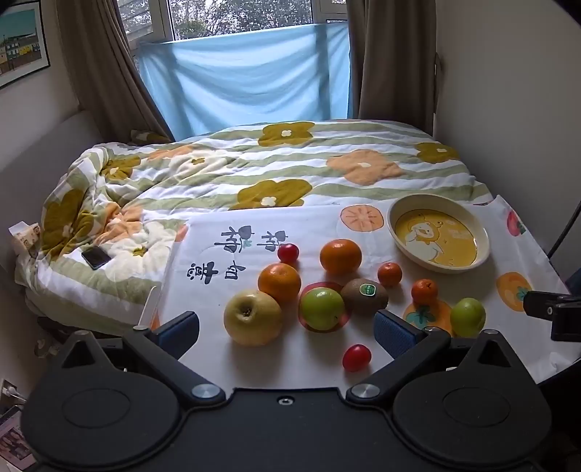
[request] how much further is the flowered quilt seen at column 254, row 170 than the green apple seen at column 322, row 309 from the cam
No need to be exact.
[reply] The flowered quilt seen at column 254, row 170 is farther by 72 centimetres.
[request] how much further is the phone seen at column 95, row 257 than the kiwi seen at column 364, row 295 from the cam
No need to be exact.
[reply] The phone seen at column 95, row 257 is farther by 43 centimetres.
[request] how much further is the white printed cloth seen at column 203, row 290 than the yellow apple seen at column 252, row 317 from the cam
No need to be exact.
[reply] The white printed cloth seen at column 203, row 290 is farther by 10 centimetres.
